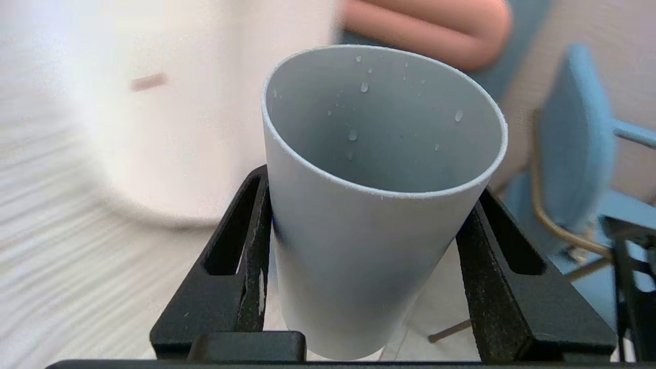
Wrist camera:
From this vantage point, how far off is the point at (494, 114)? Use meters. It's about 0.097 meters away.
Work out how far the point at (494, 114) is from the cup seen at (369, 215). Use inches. I'd say 2.0 inches.
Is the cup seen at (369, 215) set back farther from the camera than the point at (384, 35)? Nope
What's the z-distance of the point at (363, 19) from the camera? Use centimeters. Close to 109.1 centimeters.
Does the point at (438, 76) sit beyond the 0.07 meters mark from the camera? Yep
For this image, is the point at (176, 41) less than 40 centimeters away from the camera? Yep
